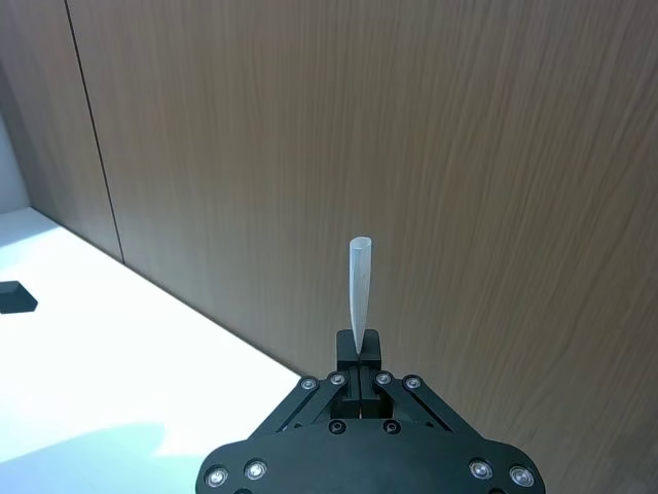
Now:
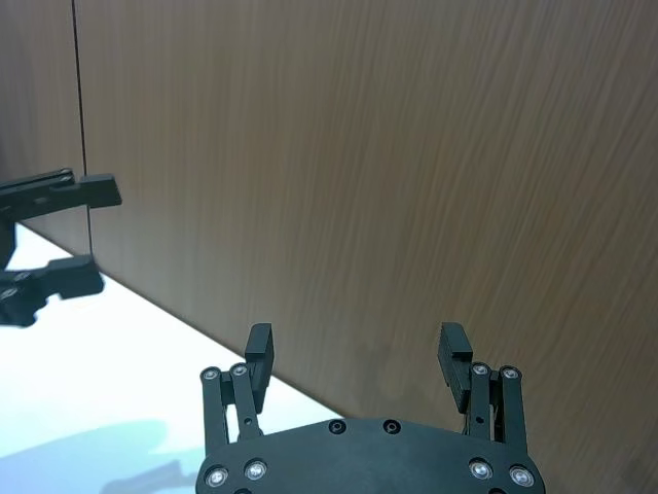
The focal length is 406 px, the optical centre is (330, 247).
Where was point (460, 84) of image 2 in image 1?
[440, 64]
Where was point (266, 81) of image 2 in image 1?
[246, 76]
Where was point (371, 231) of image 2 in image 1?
[365, 228]
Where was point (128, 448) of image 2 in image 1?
[148, 445]
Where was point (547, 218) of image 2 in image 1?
[549, 212]
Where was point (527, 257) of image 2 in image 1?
[530, 255]
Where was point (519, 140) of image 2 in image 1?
[511, 124]
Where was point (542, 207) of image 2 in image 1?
[542, 199]
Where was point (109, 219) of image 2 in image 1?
[131, 220]
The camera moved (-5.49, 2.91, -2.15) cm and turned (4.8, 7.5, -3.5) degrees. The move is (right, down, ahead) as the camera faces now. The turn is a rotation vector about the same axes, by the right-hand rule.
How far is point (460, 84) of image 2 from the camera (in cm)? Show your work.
Same point in image 1: (440, 64)
Lens distortion: small
With the camera's turn undone = (440, 64) rotated by (-4.8, -7.5, 3.5) degrees = (391, 113)
Parallax in x = 391 - 460 = -69 px
Pixels from centre = 391 - 330 = 61 px
Depth = (focal length * move right - pixels from centre * move ahead) / parallax = (406 * (-5.49) - 61 * (-2.15)) / (-69) = (-2228.94 - (-131.15)) / (-69) = -2097.79 / (-69) = 30.4 cm
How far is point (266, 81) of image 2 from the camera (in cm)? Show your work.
Same point in image 1: (246, 76)
Lens distortion: small
With the camera's turn undone = (246, 76) rotated by (-4.8, -7.5, 3.5) degrees = (202, 103)
Parallax in x = 202 - 266 = -64 px
Pixels from centre = 202 - 330 = -128 px
Depth = (focal length * move right - pixels from centre * move ahead) / parallax = (406 * (-5.49) - (-128) * (-2.15)) / (-64) = (-2228.94 - 275.2) / (-64) = -2504.14 / (-64) = 39.1 cm
